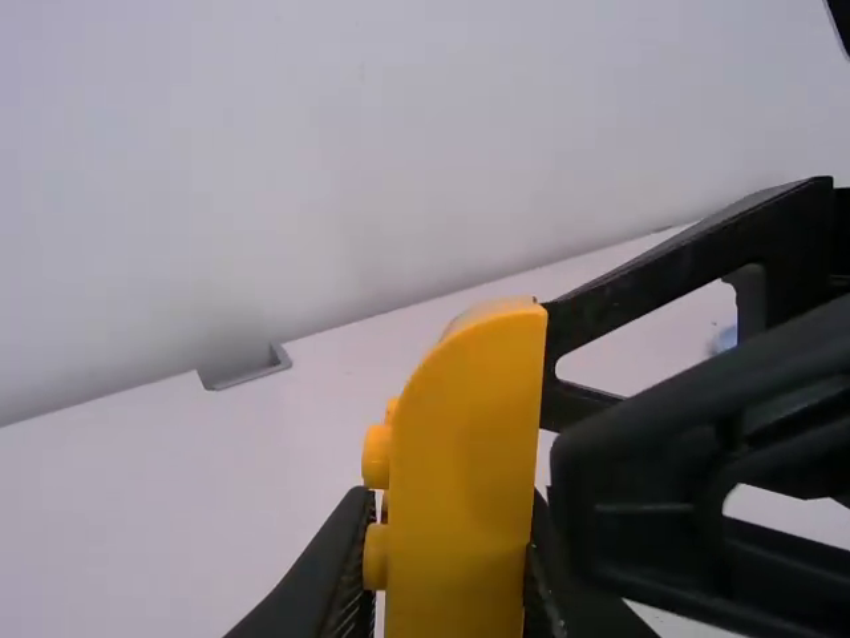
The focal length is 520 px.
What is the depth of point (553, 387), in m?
0.101
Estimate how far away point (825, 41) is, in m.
0.678
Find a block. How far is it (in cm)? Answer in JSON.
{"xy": [465, 492], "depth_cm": 6.7}
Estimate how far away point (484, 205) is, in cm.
50.0
